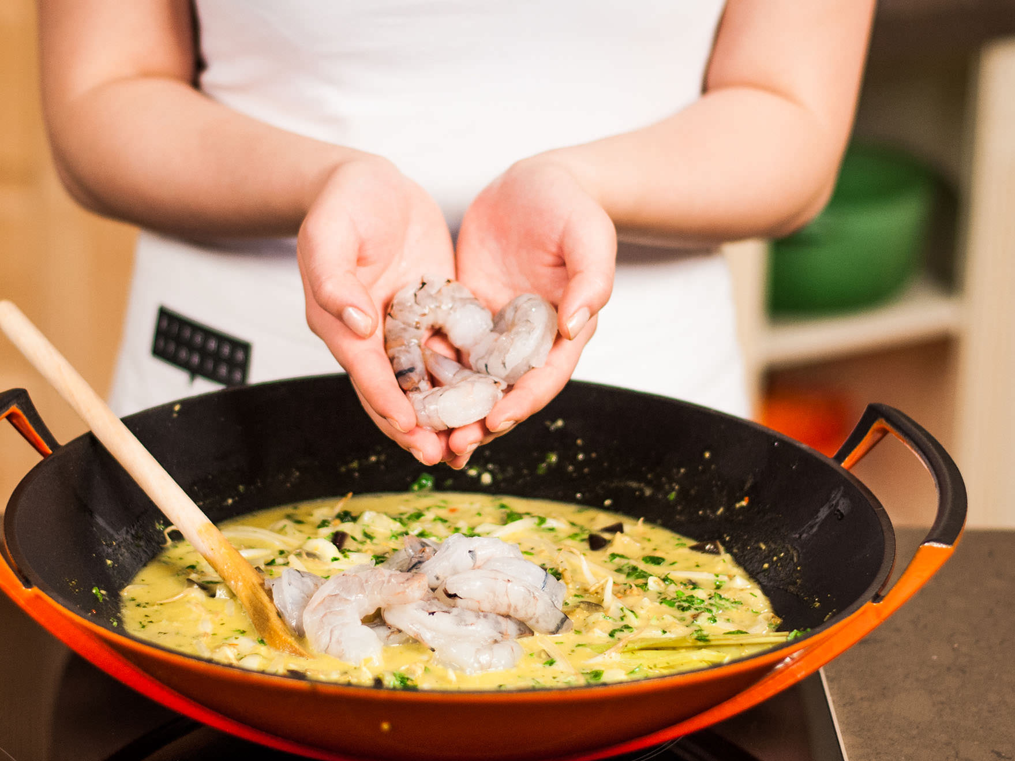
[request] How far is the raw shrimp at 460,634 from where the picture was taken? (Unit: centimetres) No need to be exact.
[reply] 71cm
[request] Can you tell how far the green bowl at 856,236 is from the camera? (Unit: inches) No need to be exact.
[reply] 56in
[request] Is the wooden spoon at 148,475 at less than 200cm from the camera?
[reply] yes
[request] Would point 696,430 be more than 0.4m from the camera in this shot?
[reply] yes
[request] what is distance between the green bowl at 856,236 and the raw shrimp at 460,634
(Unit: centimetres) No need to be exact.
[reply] 82cm
